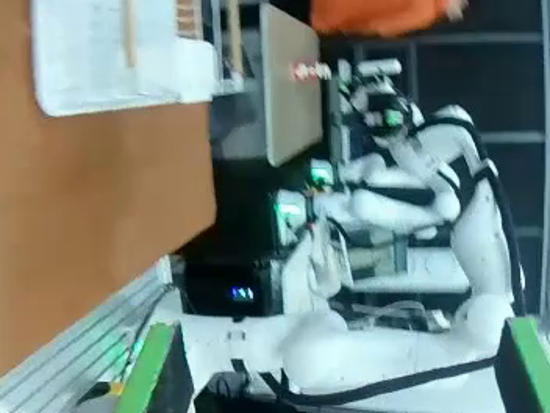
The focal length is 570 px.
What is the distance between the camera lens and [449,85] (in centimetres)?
386.6

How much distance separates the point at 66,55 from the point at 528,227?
4019 millimetres

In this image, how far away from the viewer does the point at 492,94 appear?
12.523ft

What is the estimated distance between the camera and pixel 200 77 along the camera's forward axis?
0.75 meters

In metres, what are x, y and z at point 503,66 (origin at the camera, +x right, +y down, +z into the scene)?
(1.630, -1.000, 3.741)

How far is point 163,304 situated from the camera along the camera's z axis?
1.14 meters

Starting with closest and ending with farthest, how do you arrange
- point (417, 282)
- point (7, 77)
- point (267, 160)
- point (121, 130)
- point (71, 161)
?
point (7, 77)
point (71, 161)
point (121, 130)
point (267, 160)
point (417, 282)

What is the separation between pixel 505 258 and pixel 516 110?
3216mm

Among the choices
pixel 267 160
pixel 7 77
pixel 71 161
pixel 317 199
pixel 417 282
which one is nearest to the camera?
pixel 7 77

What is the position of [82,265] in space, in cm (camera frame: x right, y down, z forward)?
(-25.5, 7.8, 71.7)

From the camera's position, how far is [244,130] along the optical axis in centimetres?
194.9

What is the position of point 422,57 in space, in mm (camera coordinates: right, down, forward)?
(1044, -1065, 3849)

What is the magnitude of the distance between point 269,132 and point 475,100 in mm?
2502

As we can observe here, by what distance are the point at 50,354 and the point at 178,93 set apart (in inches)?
16.58

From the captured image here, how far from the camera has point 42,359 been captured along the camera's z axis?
75.4cm

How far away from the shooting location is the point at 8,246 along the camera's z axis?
1.875ft

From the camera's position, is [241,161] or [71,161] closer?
[71,161]

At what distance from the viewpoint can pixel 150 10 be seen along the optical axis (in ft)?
2.99

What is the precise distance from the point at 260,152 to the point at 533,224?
289.1 cm

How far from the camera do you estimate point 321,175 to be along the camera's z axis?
7.696ft

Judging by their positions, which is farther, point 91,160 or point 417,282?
point 417,282

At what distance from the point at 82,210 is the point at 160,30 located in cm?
38.9

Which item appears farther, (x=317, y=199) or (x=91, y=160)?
(x=317, y=199)
